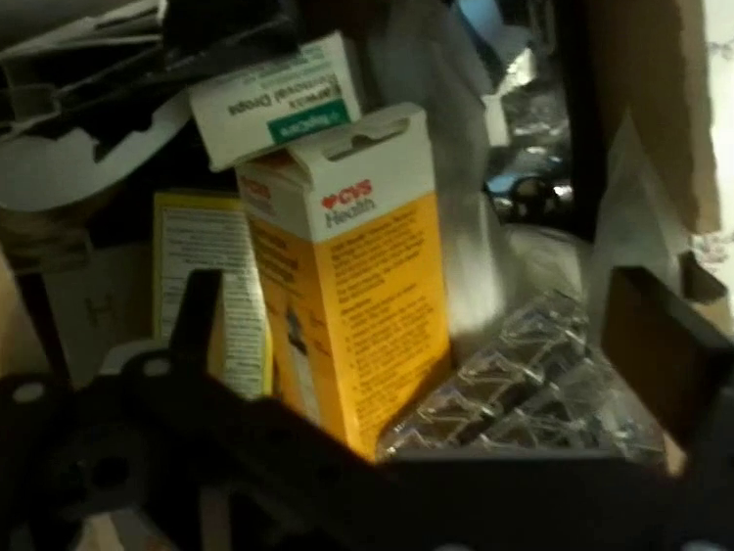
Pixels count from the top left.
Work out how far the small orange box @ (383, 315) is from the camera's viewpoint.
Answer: about 22.0 cm
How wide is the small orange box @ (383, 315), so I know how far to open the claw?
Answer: about 5.9 cm
